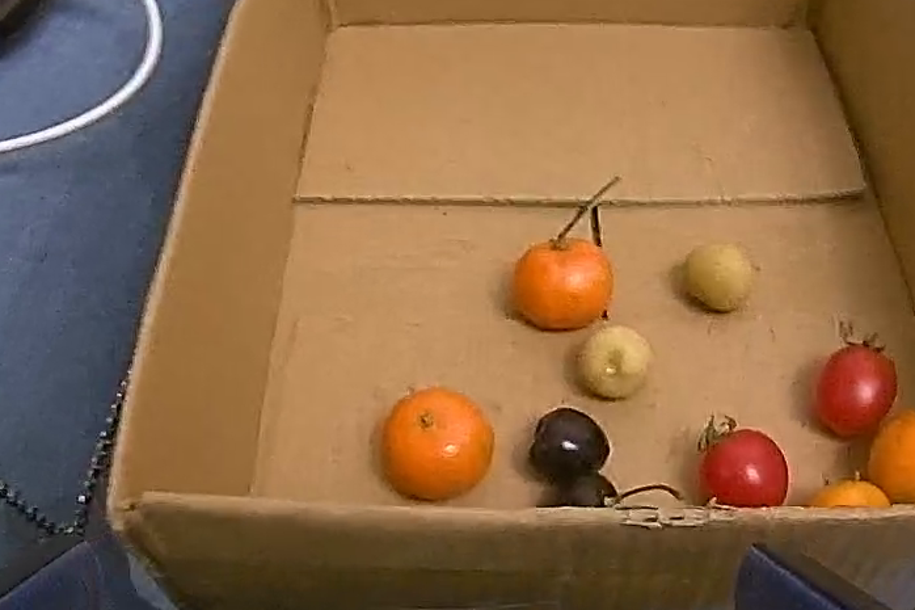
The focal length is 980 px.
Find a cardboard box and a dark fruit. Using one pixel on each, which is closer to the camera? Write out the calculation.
Cardboard box: pixel (455, 41), depth ≈ 50.3 cm
Dark fruit: pixel (572, 444), depth ≈ 33.2 cm
Comparison: 33.2 < 50.3
Answer: dark fruit
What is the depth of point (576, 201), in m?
0.432
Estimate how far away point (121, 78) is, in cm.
34.3
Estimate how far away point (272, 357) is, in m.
0.393
